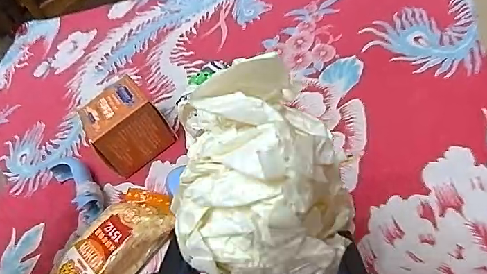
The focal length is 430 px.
If the crumpled cream paper ball slid steadily leftward across the picture while the snack packet at <107, 256> stayed put, would their side-to-side gap shrink at first?
Yes

To push the crumpled cream paper ball away from the snack packet at <107, 256>, should I put my hand on the right or left side of the crumpled cream paper ball, as seen from the camera?
Left

Were the two exactly the same model, which would appear bigger in this gripper's view, the crumpled cream paper ball or the snack packet at <107, 256>?
The crumpled cream paper ball

